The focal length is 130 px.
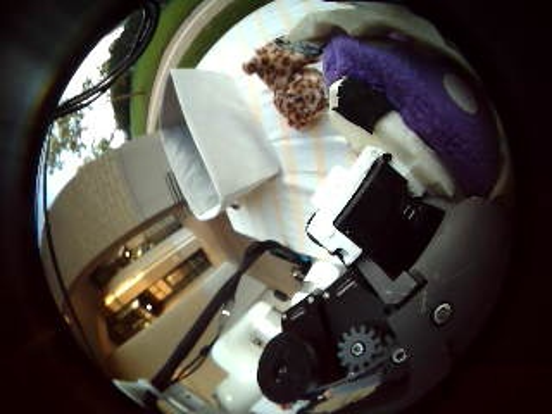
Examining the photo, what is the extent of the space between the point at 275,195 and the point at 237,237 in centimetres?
253.4

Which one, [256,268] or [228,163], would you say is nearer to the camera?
[228,163]

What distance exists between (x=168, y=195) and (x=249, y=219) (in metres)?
1.173

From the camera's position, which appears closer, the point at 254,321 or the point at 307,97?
the point at 307,97

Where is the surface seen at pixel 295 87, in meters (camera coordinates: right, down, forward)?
(0.028, -0.153, 0.134)

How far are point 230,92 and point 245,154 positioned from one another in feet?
0.574

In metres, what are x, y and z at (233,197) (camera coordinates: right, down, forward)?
(-0.069, -0.010, 0.215)

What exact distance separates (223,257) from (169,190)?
12.992 ft

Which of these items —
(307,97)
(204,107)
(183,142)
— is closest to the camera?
(307,97)

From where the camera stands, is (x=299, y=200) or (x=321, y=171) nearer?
(x=321, y=171)

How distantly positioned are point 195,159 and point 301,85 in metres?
0.374

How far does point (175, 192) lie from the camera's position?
110.5 centimetres

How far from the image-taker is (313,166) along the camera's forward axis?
0.246 metres

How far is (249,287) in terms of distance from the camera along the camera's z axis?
312.6 centimetres

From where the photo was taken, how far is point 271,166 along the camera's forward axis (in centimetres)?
27.1

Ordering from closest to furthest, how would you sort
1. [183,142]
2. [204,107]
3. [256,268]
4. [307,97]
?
[307,97] → [204,107] → [183,142] → [256,268]

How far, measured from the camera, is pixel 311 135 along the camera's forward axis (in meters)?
0.219

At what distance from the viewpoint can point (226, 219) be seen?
255.2 centimetres

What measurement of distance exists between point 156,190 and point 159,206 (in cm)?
15.7

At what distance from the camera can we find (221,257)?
4511 mm

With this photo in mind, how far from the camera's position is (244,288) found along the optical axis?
3.105m

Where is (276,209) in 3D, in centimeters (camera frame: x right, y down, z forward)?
(0.6, 1.6, 35.9)

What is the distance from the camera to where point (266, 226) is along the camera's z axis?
0.427m
